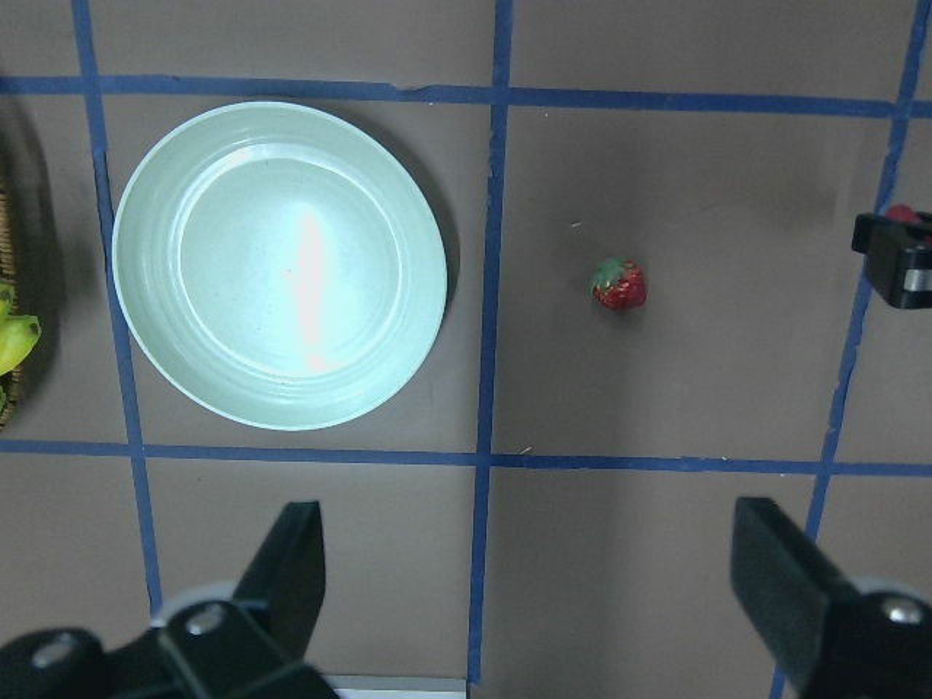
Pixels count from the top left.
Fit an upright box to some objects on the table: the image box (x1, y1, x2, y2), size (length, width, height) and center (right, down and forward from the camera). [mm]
1. red strawberry: [591, 258, 647, 310], [32, 26, 26], [93, -41, 420] mm
2. white plate: [112, 102, 446, 430], [193, 191, 23], [-112, -47, 422] mm

